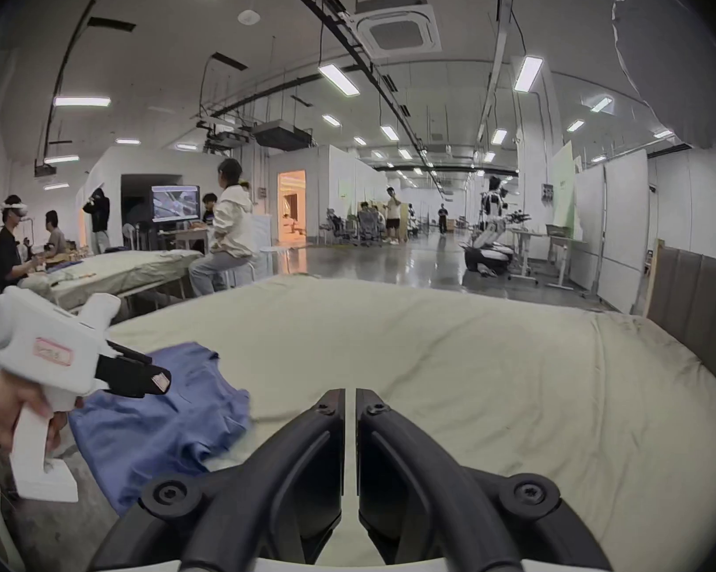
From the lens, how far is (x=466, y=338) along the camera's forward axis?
1.993ft

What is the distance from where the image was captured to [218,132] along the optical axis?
18.830ft

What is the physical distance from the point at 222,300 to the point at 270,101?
8455 mm

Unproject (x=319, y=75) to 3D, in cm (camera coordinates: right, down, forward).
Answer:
(-70.5, -409.2, 370.2)

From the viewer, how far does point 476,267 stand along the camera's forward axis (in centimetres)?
371.3

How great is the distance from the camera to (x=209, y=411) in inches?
11.04

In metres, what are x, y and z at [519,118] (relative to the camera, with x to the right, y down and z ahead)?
(3.964, -4.078, 4.400)

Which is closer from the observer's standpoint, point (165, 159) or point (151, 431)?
point (151, 431)

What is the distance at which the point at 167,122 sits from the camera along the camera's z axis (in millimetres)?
5388

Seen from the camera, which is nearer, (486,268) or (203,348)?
(203,348)

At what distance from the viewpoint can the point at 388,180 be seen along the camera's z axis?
25.809ft

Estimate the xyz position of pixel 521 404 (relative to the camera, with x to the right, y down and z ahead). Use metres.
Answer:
(0.289, 0.204, 0.348)

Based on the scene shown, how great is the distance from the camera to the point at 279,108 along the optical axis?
6779 millimetres

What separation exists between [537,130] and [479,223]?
11.354 ft

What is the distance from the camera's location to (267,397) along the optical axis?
376 mm

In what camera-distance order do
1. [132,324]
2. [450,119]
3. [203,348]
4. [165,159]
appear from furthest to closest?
1. [450,119]
2. [165,159]
3. [132,324]
4. [203,348]

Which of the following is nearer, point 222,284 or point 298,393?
point 298,393

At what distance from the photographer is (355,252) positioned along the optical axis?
19.207 feet

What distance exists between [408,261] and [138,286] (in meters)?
4.37

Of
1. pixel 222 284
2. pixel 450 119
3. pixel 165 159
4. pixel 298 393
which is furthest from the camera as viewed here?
pixel 450 119

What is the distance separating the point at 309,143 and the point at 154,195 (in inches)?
186.42

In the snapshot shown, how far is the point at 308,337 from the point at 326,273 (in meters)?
3.26

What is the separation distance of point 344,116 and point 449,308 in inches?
368.55
